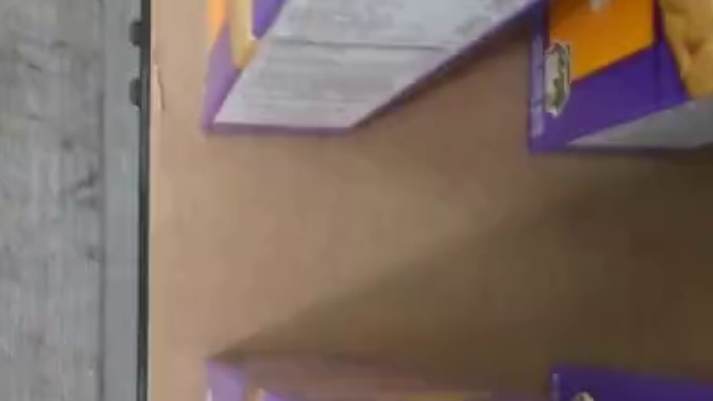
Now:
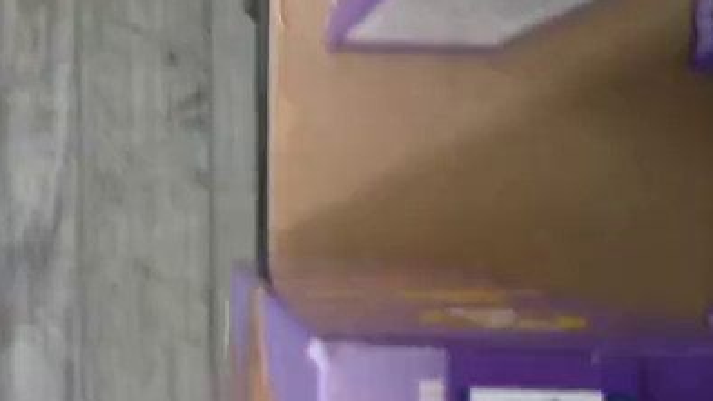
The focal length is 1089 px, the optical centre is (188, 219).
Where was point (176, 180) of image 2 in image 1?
[67, 258]
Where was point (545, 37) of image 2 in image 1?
[392, 127]
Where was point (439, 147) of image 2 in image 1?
[302, 224]
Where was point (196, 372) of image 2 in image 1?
out of view
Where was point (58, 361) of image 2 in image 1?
out of view
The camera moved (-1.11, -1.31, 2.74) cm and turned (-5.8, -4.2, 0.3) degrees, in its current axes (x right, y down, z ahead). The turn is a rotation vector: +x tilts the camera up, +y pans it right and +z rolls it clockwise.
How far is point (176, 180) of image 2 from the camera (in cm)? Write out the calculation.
Match in image 1: (67, 258)
Lens distortion: small
Without the rotation = (67, 258) rotated by (5.8, 4.2, -0.3) degrees = (147, 148)
Shift in y = 148 − 180 = -32 px
Pixels from centre = 148 − 219 = -71 px
Depth = (focal length × move down − pixels from centre × move ahead) ÷ shift = (1089 × (-1.31) − (-71) × 2.74) ÷ (-32) = (-1426.59 − (-194.54)) ÷ (-32) = -1232.05 ÷ (-32) = 38.5 cm
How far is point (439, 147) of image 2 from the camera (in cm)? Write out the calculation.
Match in image 1: (302, 224)
Lens distortion: small
Without the rotation = (302, 224) rotated by (5.8, 4.2, -0.3) degrees = (384, 112)
Shift in x = 384 − 439 = -55 px
Pixels from centre = 384 − 188 = 196 px
Depth = (focal length × move right − pixels from centre × move ahead) ÷ shift = (1089 × (-1.11) − 196 × 2.74) ÷ (-55) = (-1208.79 − 537.04) ÷ (-55) = -1745.83 ÷ (-55) = 31.7 cm
